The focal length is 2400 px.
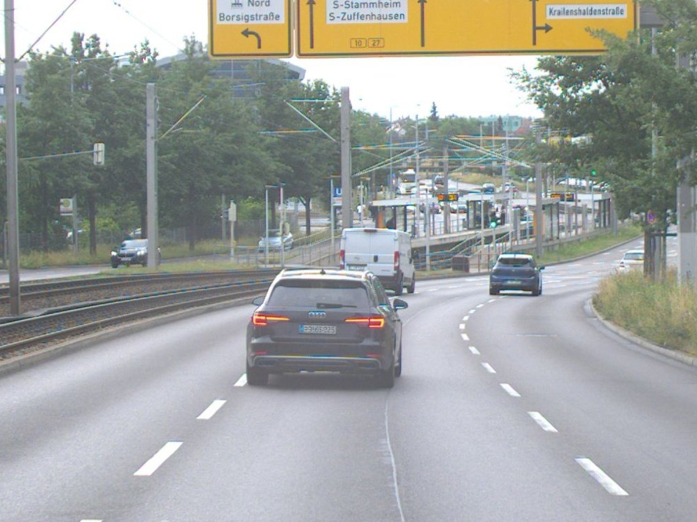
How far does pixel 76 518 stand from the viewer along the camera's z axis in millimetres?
14217

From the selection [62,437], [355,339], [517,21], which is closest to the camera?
[62,437]

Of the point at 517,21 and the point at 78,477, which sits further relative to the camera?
the point at 517,21

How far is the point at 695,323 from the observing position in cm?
4263

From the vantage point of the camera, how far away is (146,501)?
15.1 meters

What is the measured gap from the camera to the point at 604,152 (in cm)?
7617

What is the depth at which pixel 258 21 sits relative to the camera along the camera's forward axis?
56250mm

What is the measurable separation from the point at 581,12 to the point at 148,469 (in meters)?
39.6

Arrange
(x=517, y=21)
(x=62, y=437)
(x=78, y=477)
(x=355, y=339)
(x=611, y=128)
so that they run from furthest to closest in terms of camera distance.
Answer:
(x=611, y=128)
(x=517, y=21)
(x=355, y=339)
(x=62, y=437)
(x=78, y=477)

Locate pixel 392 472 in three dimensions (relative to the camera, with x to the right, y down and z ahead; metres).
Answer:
(0.32, 1.54, 17.58)

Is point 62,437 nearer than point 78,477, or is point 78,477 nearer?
point 78,477

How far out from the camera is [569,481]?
1671cm

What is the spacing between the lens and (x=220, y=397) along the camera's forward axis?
26040 mm

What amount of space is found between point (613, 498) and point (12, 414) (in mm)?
8810

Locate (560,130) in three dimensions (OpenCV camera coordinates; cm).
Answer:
(681, -419, 7724)

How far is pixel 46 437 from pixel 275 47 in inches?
1445

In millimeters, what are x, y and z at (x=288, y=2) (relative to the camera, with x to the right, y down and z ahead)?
(-1396, -6008, 56189)

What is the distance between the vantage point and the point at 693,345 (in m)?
40.0

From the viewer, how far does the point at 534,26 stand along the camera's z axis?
55.8m

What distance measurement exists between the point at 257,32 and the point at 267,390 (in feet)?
96.8

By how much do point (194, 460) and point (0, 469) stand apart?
5.44 ft

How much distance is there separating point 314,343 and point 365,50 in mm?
29284

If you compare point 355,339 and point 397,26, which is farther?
point 397,26
